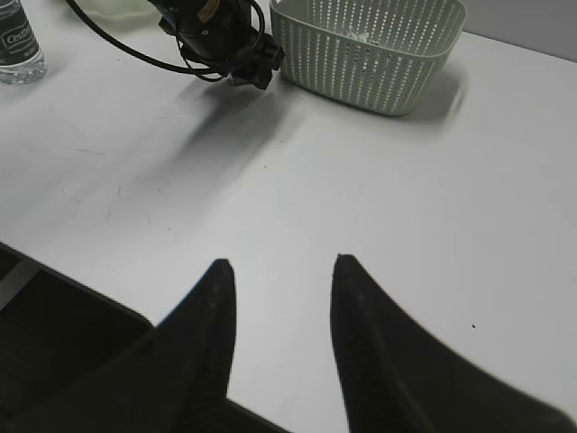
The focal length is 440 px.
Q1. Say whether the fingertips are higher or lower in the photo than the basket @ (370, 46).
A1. Lower

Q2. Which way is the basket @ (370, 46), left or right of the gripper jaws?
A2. Right

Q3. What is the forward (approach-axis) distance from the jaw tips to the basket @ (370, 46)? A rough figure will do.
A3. Approximately 36 cm

